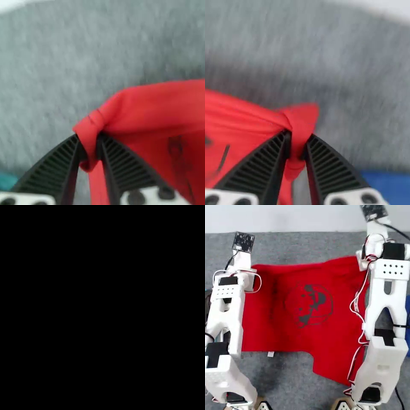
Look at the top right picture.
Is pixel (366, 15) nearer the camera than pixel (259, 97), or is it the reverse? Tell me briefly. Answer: Pixel (259, 97) is closer to the camera.
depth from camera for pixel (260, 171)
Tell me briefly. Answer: I'd say 92 mm.
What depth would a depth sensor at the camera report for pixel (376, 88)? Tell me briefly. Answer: I'd say 287 mm.
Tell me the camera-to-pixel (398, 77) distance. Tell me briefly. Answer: I'd estimate 297 mm.
